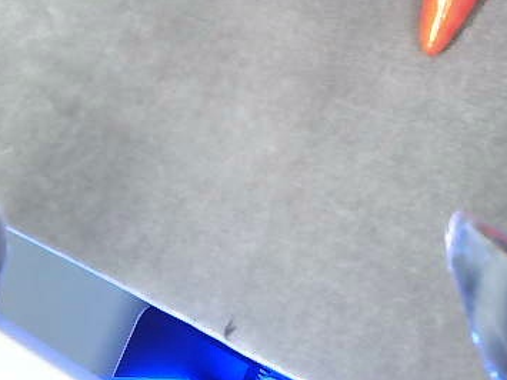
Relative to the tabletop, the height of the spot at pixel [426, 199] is 0.0 cm.
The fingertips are 19.1 cm off the tabletop.
